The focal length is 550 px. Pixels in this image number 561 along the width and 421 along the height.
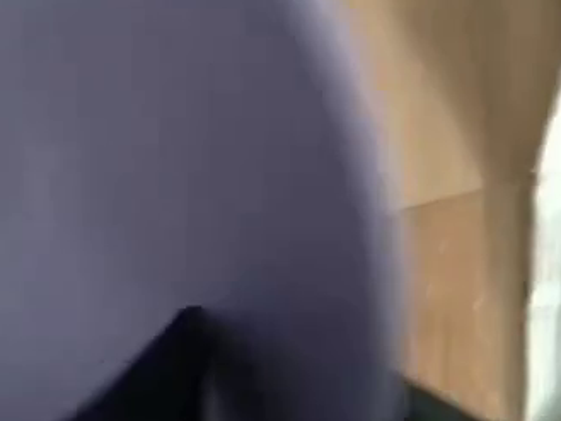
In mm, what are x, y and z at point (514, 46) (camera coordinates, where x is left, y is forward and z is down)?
(-46, 121, -33)

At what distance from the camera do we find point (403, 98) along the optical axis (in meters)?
0.123

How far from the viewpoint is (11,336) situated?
0.417 ft

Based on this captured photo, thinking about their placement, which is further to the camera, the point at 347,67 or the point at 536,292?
the point at 536,292

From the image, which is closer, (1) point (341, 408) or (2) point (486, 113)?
(1) point (341, 408)

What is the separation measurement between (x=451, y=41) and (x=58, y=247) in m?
0.096

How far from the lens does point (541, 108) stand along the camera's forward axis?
0.412 ft

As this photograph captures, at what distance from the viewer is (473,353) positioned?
0.491 feet

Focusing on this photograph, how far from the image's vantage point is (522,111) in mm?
126

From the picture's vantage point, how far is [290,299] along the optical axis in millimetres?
106

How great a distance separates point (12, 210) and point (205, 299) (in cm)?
5.1

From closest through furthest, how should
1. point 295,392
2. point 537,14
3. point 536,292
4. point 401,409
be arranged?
point 401,409 < point 295,392 < point 537,14 < point 536,292

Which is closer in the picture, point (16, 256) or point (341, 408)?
point (341, 408)

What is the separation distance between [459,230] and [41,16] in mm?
102

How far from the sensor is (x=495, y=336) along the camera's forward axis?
14.8 cm

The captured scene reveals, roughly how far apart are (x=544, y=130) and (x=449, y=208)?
0.025 meters

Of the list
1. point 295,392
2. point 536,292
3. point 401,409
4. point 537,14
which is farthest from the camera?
point 536,292

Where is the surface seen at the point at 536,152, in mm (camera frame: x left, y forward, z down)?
(-54, 129, -12)

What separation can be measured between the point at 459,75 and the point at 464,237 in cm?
3.8

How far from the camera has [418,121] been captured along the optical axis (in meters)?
0.125

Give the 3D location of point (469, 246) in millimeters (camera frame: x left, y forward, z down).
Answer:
(-43, 137, 9)

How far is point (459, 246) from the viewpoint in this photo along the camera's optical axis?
0.451 feet

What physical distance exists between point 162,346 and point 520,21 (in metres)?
0.094
